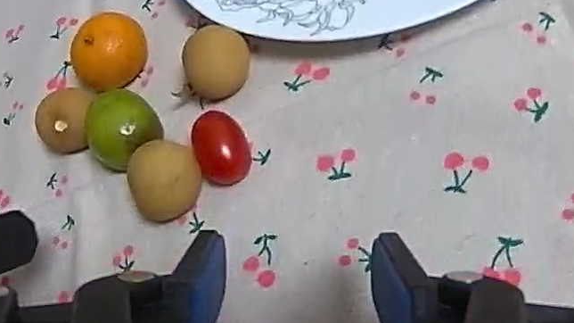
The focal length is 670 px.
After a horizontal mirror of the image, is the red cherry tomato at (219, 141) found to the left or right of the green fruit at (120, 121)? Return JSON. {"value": "left"}
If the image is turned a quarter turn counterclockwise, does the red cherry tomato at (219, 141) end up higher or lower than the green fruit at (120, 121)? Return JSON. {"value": "higher"}
